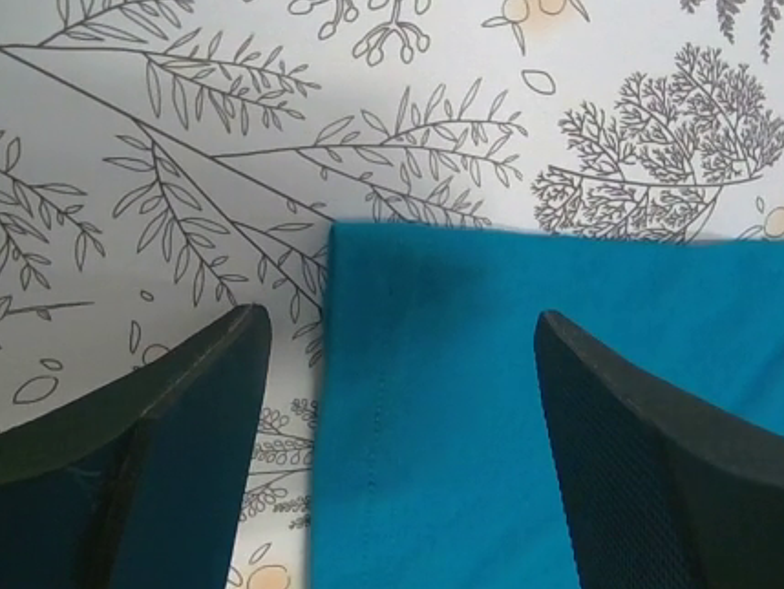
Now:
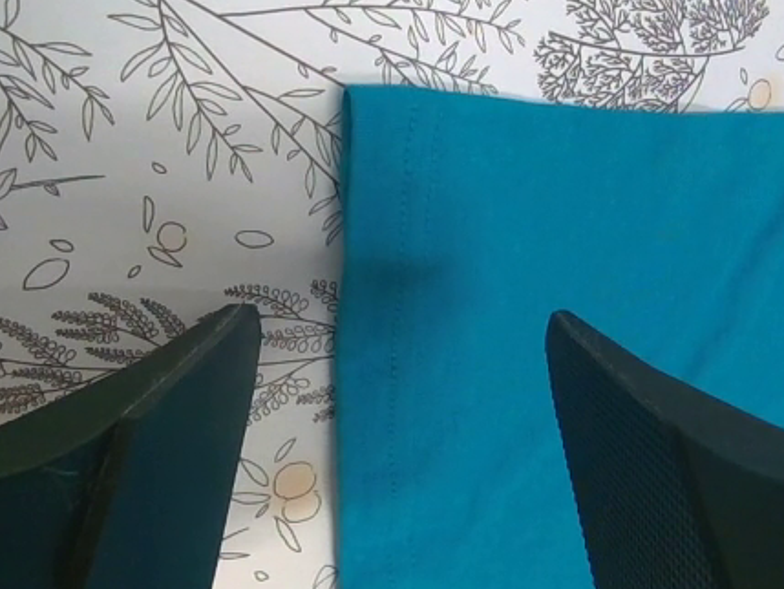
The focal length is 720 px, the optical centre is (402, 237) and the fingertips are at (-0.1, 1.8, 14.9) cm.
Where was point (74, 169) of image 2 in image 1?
[65, 296]
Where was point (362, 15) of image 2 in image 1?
[354, 154]
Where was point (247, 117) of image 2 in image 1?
[235, 250]
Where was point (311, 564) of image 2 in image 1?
out of view
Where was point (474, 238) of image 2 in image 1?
[459, 363]
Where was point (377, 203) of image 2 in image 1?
[360, 329]
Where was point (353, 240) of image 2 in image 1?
[335, 362]
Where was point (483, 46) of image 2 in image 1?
[478, 181]
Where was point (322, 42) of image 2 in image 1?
[312, 180]
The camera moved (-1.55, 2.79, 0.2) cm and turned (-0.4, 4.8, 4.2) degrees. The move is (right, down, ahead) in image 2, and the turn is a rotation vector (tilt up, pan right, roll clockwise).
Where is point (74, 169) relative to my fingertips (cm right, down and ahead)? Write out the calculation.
Match in image 1: (65, 296)
Lens distortion: small
Corrected for the turn = (65, 296) rotated by (0.4, -4.8, -4.2) degrees = (-6, 321)
Parallax in y = 321 − 169 = 152 px
Pixels from centre = 321 − 237 = 84 px
Depth = (focal length × move down − pixels from centre × move ahead) ÷ parallax = (720 × 2.79 − 84 × 0.2) ÷ 152 = (2008.8 − 16.8) ÷ 152 = 1992 ÷ 152 = 13.1 cm
Right of the camera = (x − centre x) × depth ÷ focal length = (74 − 402) × 13.1 ÷ 720 = -6.0 cm
Down from the camera = (y − centre y) × depth ÷ focal length = (169 − 237) × 13.1 ÷ 720 = -1.2 cm
Offset = (right, down, depth) − fingertips = (-6.0, -1.2, 13.1) − (-0.1, 1.8, 14.9) = (-5.9, -3.0, -1.8) cm
Between the fingers? no
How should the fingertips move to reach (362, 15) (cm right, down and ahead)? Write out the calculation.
Match in image 1: (354, 154)
Lens distortion: small
Corrected for the turn = (354, 154) rotated by (0.4, -4.8, -4.2) degrees = (287, 154)
Parallax in y = 154 − 15 = 139 px
Pixels from centre = 154 − 237 = -83 px
Depth = (focal length × move down − pixels from centre × move ahead) ÷ parallax = (720 × 2.79 − (-83) × 0.2) ÷ 139 = (2008.8 − (-16.6)) ÷ 139 = 2025.4 ÷ 139 = 14.6 cm
Right of the camera = (x − centre x) × depth ÷ focal length = (362 − 402) × 14.6 ÷ 720 = -0.8 cm
Down from the camera = (y − centre y) × depth ÷ focal length = (15 − 237) × 14.6 ÷ 720 = -4.5 cm
Offset = (right, down, depth) − fingertips = (-0.8, -4.5, 14.6) − (-0.1, 1.8, 14.9) = (-0.7, -6.3, -0.3) cm
Between the fingers? no
